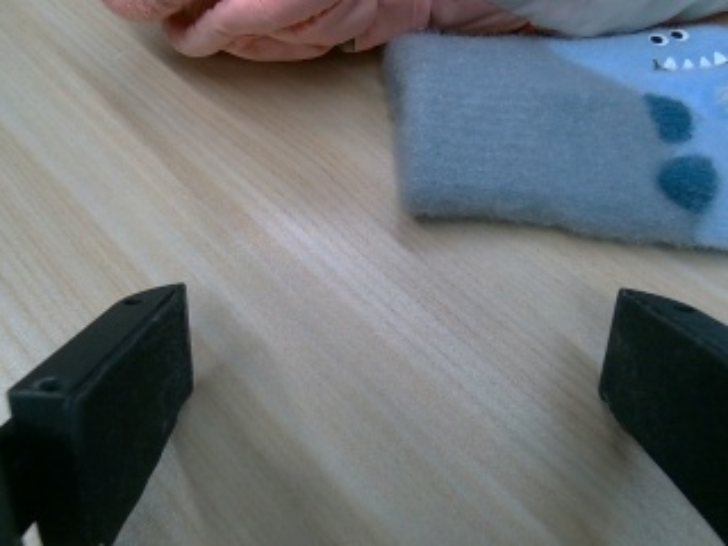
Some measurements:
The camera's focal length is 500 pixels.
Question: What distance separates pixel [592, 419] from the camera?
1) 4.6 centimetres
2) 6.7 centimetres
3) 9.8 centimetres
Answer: 3

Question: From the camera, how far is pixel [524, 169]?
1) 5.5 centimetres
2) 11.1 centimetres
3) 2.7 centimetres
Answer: 2

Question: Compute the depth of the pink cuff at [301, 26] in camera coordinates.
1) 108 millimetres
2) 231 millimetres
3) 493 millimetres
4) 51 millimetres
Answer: 1

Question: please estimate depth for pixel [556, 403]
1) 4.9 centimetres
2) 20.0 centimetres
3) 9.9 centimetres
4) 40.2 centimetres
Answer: 3

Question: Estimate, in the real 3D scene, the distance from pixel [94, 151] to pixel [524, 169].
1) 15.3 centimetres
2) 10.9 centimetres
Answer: 2

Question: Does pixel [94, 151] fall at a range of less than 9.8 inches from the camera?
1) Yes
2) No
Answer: 1

